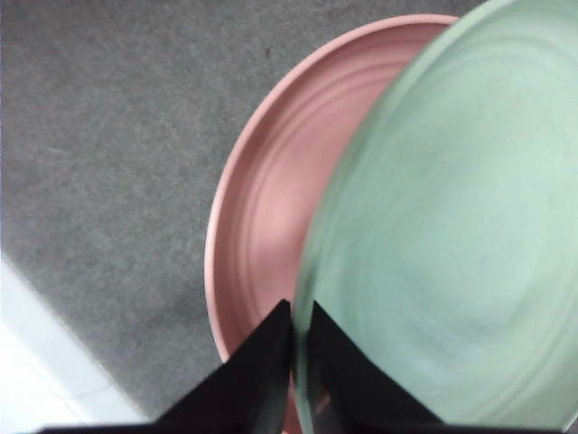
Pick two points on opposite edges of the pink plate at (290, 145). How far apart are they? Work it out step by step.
Actual size ≈ 14.9 cm
Opposite edges: (209, 315), (379, 21)
Size in the image = √((379 − 209)² + (315 − 21)²) = 340 px
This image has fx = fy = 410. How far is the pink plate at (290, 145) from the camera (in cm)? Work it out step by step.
Depth = focal length × actual size ÷ size in the image = 410 × 14.9 ÷ 340 = 18.0 cm
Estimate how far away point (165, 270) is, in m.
0.186
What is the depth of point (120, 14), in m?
0.172
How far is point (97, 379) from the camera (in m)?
0.183
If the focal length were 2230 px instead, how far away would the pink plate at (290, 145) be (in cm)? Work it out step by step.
Depth = focal length × actual size ÷ size in the image = 2230 × 14.9 ÷ 340 = 97.7 cm
